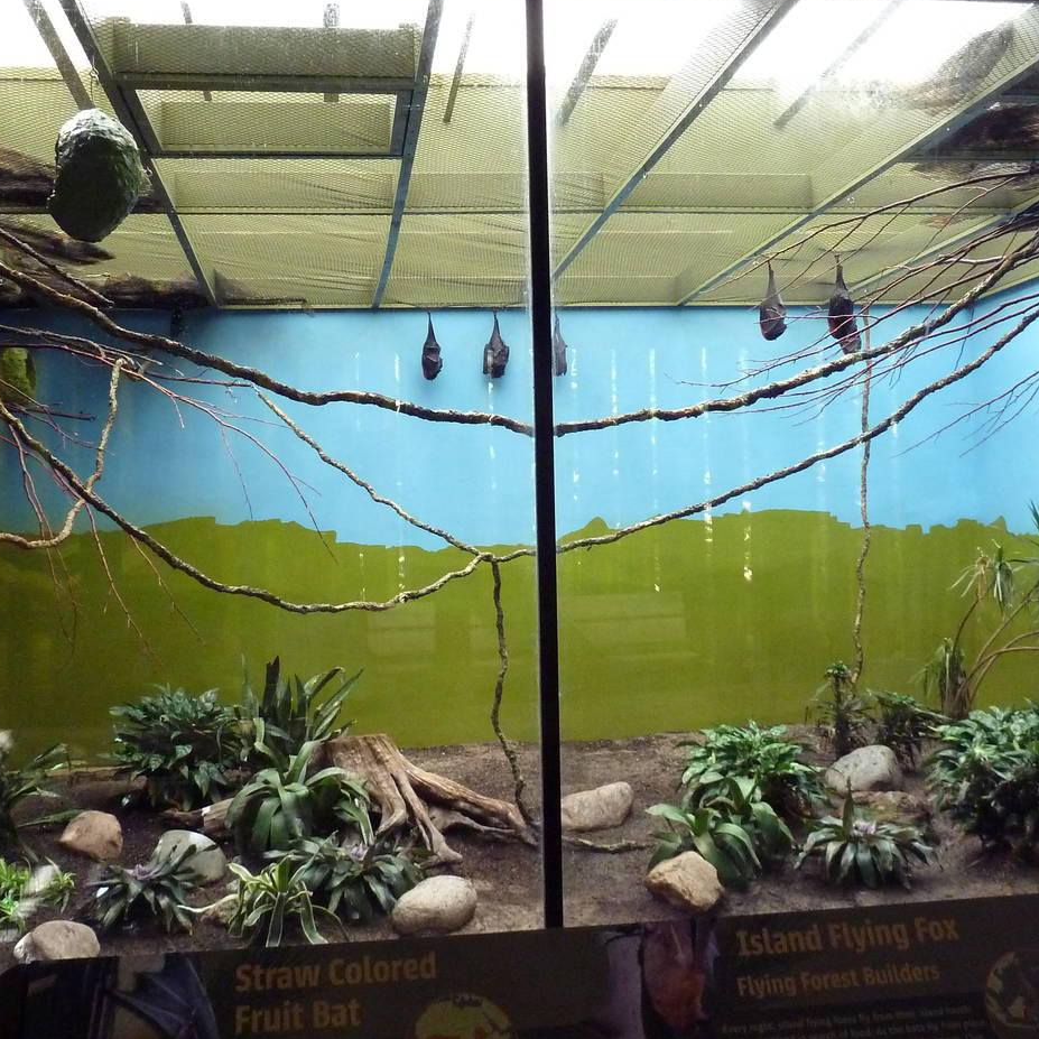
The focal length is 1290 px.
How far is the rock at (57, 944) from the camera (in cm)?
344.2
